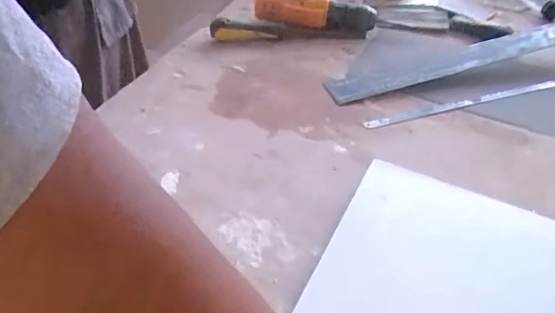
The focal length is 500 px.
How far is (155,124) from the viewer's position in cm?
60.0

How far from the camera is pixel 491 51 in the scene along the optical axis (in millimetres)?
722

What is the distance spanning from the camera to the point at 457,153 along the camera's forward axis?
61.6 centimetres

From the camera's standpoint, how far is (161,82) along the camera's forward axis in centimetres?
67.0

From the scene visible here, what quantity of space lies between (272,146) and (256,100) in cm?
11.7

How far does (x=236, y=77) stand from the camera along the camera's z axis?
711 mm

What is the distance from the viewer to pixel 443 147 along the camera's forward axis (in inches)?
24.36

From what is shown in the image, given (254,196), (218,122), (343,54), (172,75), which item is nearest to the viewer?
(254,196)

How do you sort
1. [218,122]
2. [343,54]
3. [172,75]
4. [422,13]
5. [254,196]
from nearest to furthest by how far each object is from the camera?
1. [254,196]
2. [218,122]
3. [172,75]
4. [343,54]
5. [422,13]

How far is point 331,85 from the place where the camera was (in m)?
0.682

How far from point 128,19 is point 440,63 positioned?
18.42 inches

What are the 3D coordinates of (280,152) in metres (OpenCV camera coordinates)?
(0.003, -0.005, 0.567)

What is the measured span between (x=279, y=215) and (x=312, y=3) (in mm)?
403

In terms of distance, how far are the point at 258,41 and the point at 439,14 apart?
1.056 ft

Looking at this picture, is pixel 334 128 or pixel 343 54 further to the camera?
pixel 343 54

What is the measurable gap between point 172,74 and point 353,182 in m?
0.293

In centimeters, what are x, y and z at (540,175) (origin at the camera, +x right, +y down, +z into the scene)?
(31.1, 2.3, 58.6)

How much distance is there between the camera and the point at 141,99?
25.04 inches

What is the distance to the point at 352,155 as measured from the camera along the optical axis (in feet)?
1.924

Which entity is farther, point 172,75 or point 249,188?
point 172,75

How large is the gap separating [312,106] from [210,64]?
17.2 centimetres

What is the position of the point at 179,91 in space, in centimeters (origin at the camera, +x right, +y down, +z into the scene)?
(-12.6, -8.3, 64.5)
